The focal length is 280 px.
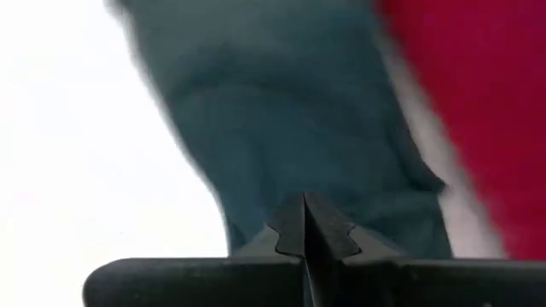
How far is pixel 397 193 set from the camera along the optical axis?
276 mm

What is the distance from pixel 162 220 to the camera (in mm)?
263

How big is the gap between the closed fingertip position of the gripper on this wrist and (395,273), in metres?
0.072

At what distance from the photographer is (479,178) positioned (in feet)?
0.907

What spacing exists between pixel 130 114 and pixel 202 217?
0.441 ft

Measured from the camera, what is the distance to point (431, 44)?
0.855 feet

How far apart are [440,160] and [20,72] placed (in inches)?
18.06

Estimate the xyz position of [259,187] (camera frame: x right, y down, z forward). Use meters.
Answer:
(-0.013, 0.031, 0.264)

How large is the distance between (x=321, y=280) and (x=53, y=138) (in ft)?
1.038

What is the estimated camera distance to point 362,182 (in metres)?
0.272

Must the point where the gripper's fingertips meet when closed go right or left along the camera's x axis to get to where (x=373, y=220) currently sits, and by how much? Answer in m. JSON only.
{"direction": "right", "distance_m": 0.084}

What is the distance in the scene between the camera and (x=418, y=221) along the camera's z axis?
272 millimetres

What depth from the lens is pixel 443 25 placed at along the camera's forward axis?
0.789 ft

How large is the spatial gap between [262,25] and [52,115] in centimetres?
23.5

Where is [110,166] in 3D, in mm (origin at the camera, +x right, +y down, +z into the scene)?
(-164, 12, 275)

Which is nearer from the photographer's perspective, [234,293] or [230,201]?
[234,293]

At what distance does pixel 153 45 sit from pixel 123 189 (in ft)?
0.471

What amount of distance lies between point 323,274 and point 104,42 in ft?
1.148

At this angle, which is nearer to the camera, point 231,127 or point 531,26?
point 531,26

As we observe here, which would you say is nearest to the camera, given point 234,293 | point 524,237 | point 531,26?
point 234,293

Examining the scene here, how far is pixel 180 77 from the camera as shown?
0.862 ft

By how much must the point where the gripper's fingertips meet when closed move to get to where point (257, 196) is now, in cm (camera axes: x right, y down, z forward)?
(-2.6, 2.1, 15.4)

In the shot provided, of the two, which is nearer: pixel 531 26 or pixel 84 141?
pixel 531 26

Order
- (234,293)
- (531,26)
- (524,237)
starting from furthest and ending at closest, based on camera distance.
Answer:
(524,237) > (531,26) > (234,293)

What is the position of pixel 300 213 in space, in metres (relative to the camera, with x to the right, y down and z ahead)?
(0.008, 0.017, 0.081)

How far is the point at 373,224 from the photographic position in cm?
26.3

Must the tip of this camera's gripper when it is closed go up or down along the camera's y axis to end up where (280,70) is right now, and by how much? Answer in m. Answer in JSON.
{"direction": "up", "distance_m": 0.096}
